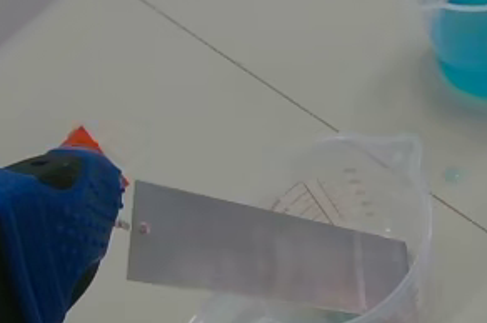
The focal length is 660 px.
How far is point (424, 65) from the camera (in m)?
0.42
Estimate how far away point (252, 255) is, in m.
0.29
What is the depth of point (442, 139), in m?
0.39
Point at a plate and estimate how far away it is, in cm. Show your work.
Pixel: (264, 248)
Edge pixels: (259, 297), (274, 211)
Apparent span = sqrt((274 - 259)^2 + (297 - 211)^2) = 87 px
True span ≈ 4.2 cm
Distance from the camera = focal length * true span / apparent span = 660 * 4.2 / 87 = 31.9 cm
